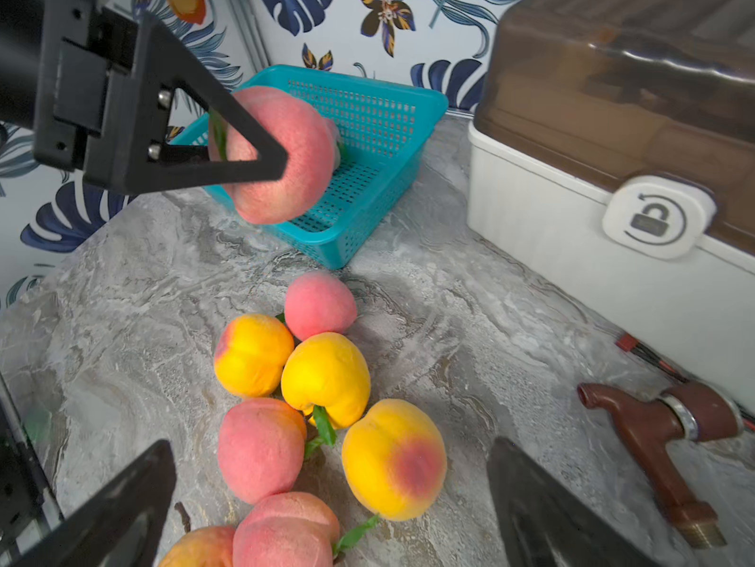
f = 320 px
If the yellow peach and the brown tap were swept rightward together in the camera's view, which of the brown tap or the yellow peach would be at the back, liable to be bumped from behind?
The yellow peach.
In the camera's view, which way would the brown tap need to slide to line up with the yellow peach: left or right?
Left.
